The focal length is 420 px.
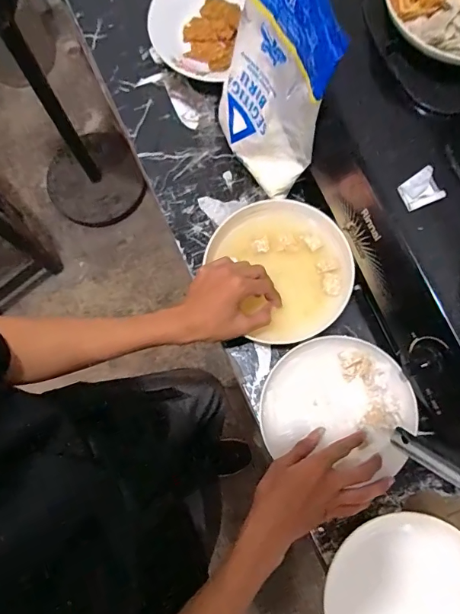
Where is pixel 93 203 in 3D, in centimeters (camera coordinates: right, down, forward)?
(-44.3, -33.2, 146.4)

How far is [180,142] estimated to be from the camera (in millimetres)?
644

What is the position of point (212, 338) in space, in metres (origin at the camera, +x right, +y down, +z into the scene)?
(-0.018, 0.039, 0.501)

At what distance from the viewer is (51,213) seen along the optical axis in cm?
147.2

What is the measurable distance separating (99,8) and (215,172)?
0.333 metres

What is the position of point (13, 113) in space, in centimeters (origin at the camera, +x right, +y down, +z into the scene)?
(-69.6, -62.0, 148.8)

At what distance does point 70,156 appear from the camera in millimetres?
1467

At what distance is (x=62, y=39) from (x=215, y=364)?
1.263 m

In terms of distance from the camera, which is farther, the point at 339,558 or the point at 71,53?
the point at 71,53

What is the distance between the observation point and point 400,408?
1.670 ft

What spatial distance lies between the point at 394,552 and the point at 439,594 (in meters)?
0.061

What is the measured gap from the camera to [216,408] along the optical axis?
33.82 inches

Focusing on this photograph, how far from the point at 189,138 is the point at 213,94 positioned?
0.233ft

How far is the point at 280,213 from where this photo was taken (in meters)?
0.571

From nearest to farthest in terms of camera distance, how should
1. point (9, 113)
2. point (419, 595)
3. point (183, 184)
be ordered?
point (419, 595)
point (183, 184)
point (9, 113)

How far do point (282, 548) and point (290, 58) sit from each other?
0.507 meters

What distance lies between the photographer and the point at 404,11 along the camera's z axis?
0.481 m

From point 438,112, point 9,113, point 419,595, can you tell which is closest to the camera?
point 419,595

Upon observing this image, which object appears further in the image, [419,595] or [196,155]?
[196,155]

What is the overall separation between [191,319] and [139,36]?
46.5cm

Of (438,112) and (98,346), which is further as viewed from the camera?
(438,112)

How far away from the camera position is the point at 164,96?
67.0 centimetres

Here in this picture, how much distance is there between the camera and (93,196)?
4.831 ft
